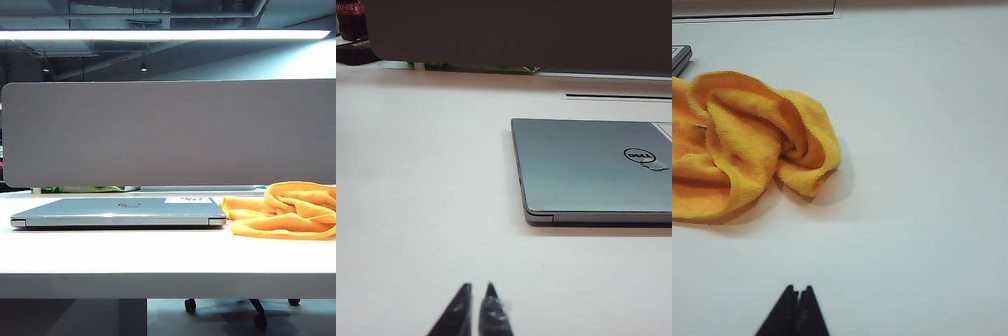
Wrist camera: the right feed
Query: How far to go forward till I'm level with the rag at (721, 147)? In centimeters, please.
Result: 18.8 cm from the fingertips.
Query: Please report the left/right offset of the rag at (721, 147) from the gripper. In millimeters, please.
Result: Should be 85 mm left.
